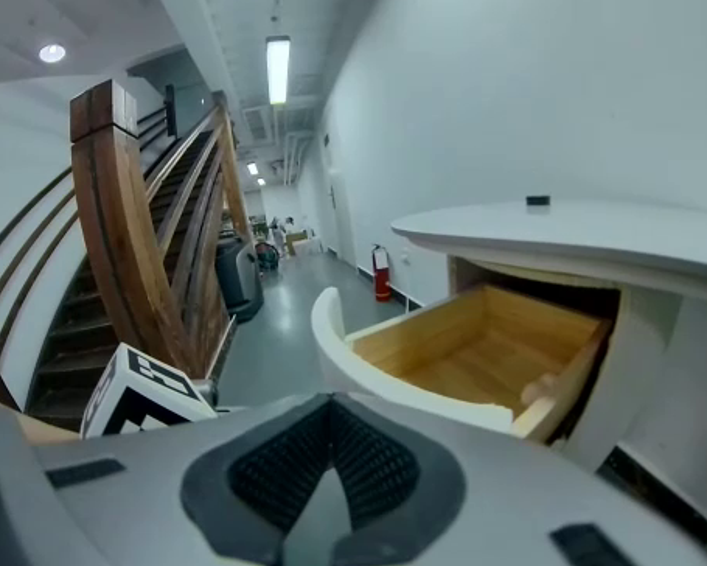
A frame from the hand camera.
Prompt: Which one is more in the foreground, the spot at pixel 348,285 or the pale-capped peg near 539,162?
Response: Pale-capped peg not visible

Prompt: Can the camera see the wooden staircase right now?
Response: Yes

